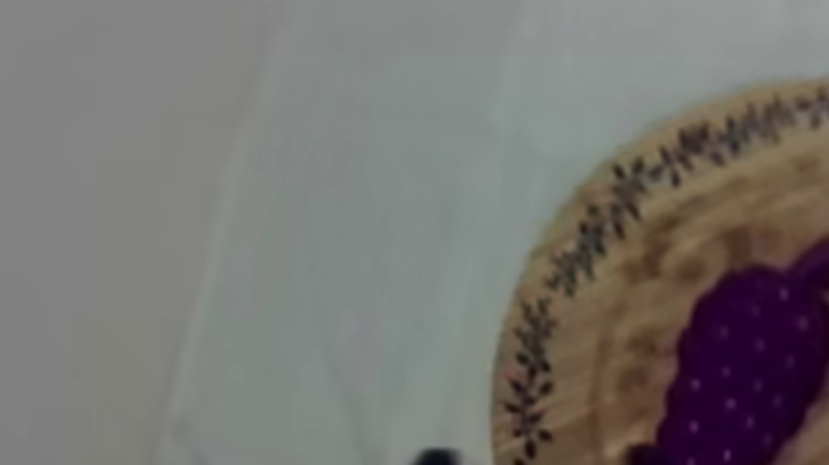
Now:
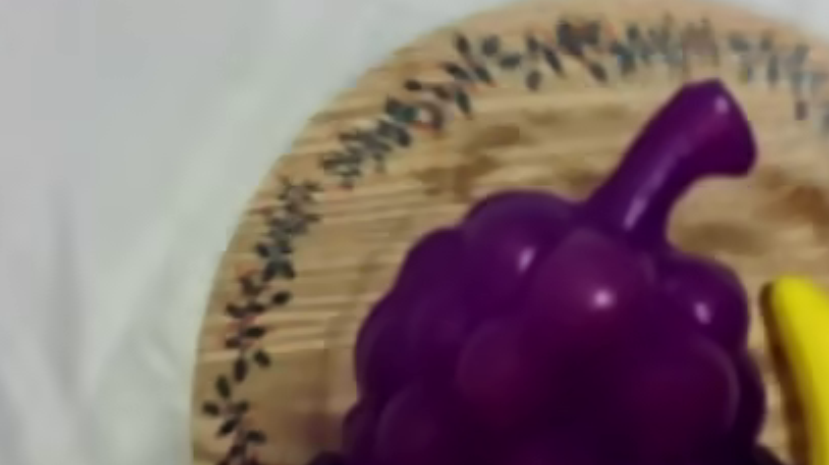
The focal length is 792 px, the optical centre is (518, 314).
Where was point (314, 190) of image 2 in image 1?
[547, 304]
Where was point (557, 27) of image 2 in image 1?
[678, 137]
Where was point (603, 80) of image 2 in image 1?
[721, 163]
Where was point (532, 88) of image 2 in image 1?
[675, 184]
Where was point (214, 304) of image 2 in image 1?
[497, 408]
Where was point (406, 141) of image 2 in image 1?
[601, 249]
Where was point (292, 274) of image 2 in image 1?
[548, 367]
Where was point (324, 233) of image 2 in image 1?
[564, 331]
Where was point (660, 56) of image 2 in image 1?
[754, 132]
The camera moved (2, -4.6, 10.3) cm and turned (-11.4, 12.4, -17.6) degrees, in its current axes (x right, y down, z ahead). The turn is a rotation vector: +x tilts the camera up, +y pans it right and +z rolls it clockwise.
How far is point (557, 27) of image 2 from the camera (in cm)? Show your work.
In image 1: (678, 137)
Lens distortion: too large to triangulate
Depth by eye ≈ 28.0 cm
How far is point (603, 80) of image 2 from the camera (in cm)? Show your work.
In image 1: (721, 163)
Lens distortion: too large to triangulate
Depth by eye ≈ 27.9 cm
